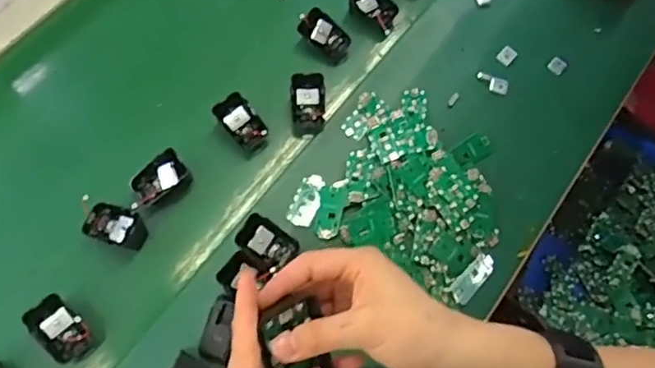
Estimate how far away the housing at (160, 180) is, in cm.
71.4
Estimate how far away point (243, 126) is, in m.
0.728
